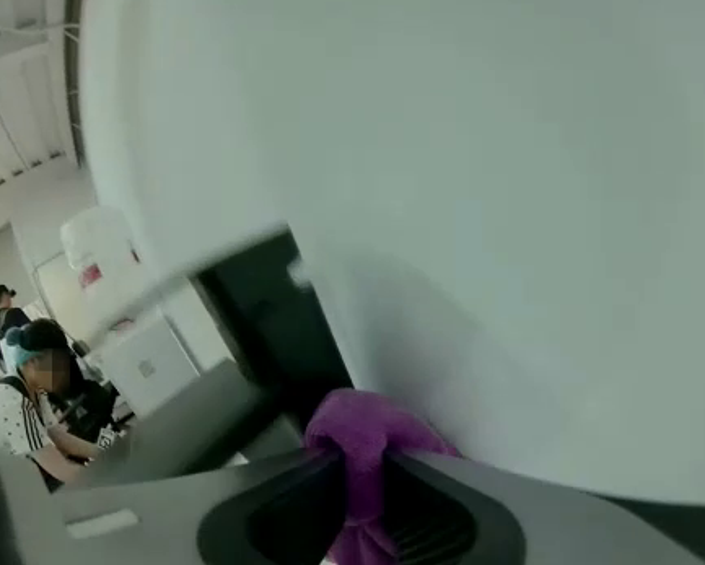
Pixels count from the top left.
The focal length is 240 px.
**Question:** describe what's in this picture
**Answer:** A wrist-camera view of a gripper holding something soft and purple near a large pale surface, with people and white equipment in a bright room at the left edge.

**Question:** Is the distance from the camera to the surface at (x=601, y=266) greater than the distance to the surface at (x=533, y=372)? Return JSON.
**Answer:** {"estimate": false}

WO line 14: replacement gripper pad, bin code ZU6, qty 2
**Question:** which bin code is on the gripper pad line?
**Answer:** The bin code is ZU6.

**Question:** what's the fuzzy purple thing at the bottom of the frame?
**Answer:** It looks like a piece of soft, plush fabric pinched between the gripper's jaws.

**Question:** What distance separates the spot at (x=367, y=459) from the camera in mm? Roughly is fine. Return JSON.
**Answer:** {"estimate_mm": 84}

**Question:** what is distance of the surface at (x=477, y=243) to the camera
I need it in mm. Roughly is fine. Return JSON.
**Answer:** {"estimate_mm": 99}

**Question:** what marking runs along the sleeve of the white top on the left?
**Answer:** It has dark parallel stripes.

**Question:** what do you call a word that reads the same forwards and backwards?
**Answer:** a palindrome

